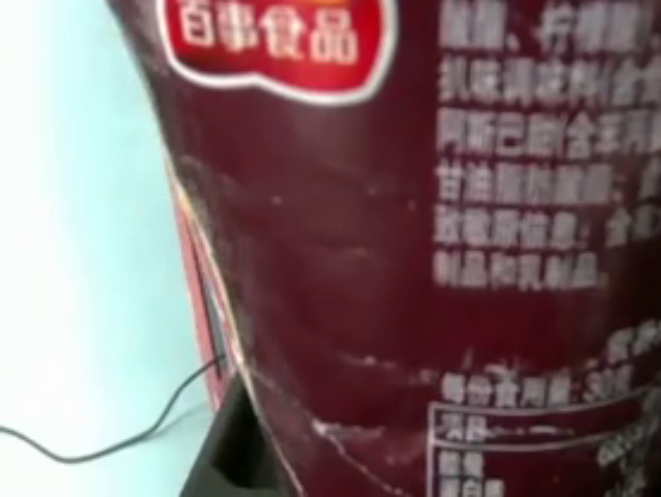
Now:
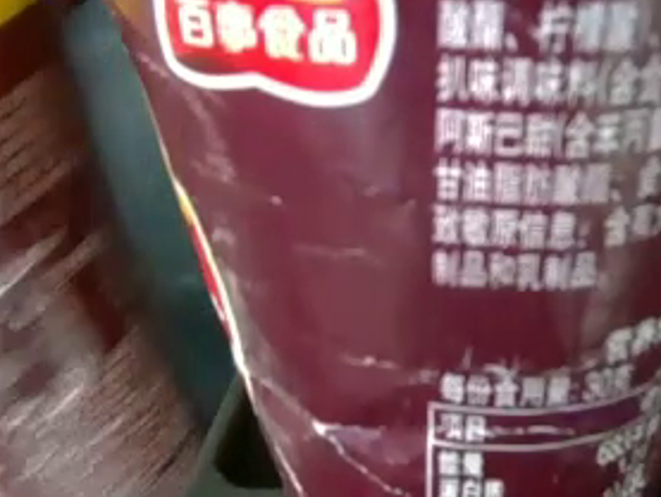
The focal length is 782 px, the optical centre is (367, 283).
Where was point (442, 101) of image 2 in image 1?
moved
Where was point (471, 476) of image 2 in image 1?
moved
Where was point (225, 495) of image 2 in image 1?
on the gripper
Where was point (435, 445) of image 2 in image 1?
moved
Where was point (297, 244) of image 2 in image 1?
on the gripper
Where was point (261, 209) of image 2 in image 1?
on the gripper
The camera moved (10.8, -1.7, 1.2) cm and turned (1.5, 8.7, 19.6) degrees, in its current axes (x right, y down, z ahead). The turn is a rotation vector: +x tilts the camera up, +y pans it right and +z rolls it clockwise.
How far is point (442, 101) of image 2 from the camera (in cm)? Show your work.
Same point in image 1: it moved, so can't triangulate
Depth by eye ≈ 4.1 cm
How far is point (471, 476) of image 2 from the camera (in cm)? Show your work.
Same point in image 1: it moved, so can't triangulate
Depth by eye ≈ 5.7 cm
